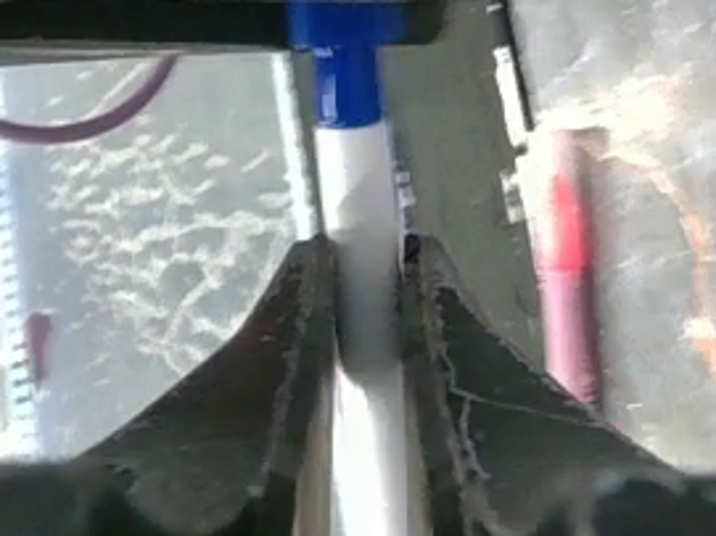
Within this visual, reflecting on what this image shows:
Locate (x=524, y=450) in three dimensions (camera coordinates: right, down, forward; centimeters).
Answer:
(1.2, 1.3, 8.3)

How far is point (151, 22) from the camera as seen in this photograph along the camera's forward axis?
12.5cm

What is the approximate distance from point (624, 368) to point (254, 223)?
19.4 centimetres

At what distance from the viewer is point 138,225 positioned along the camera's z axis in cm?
55.4

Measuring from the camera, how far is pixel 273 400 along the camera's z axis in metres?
0.095

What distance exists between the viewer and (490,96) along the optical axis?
33.8 cm

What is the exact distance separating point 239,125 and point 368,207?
1.074ft

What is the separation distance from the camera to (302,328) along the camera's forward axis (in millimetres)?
112

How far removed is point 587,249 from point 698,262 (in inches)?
1.50

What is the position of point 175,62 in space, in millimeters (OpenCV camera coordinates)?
(-81, -93, 506)

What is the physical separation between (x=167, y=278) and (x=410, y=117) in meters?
0.199

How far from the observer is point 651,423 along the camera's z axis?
0.300 m

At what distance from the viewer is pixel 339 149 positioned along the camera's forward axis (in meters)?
0.140

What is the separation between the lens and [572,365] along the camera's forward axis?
314 millimetres

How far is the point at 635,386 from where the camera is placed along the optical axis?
0.996 ft

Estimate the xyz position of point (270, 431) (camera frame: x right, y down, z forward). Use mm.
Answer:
(-6, 12, 86)
